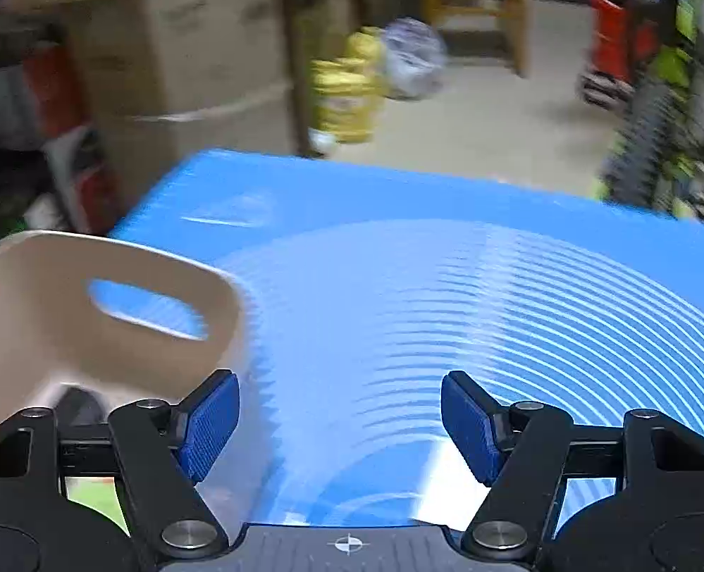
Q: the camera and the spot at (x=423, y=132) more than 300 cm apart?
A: No
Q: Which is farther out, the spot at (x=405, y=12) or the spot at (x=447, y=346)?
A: The spot at (x=405, y=12)
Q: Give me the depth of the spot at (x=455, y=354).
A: ~35.2 cm
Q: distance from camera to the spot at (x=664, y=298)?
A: ~36.7 cm
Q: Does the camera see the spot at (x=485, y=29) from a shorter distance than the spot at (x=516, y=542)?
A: No
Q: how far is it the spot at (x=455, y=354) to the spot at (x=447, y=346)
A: ~0.9 cm
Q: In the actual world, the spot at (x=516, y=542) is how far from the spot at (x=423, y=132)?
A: ~154.8 cm
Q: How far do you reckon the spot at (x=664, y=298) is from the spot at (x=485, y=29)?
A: ~223.4 cm
